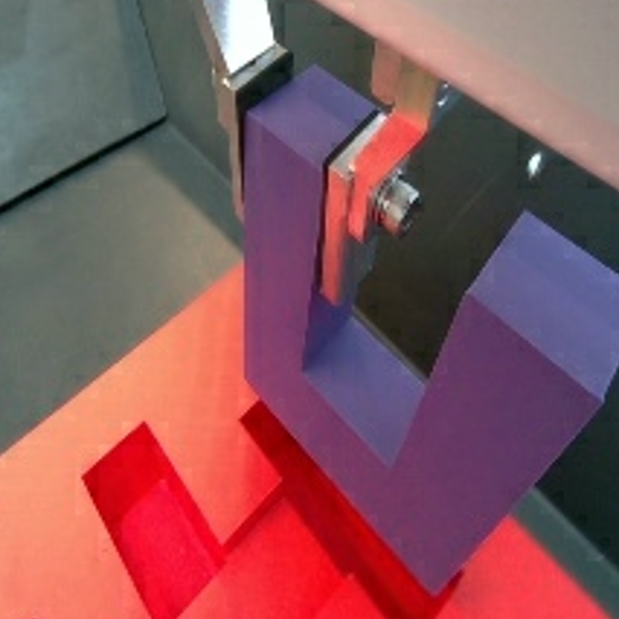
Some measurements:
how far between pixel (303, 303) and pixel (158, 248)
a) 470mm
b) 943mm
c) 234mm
c)

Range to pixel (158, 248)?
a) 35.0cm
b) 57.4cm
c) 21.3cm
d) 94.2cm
a)

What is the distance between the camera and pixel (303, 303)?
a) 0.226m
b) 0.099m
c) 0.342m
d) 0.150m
d)

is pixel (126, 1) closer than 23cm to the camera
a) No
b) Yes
a)

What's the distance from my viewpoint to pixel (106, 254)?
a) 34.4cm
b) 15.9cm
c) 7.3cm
a)

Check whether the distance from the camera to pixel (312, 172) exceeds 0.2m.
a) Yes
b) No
b)

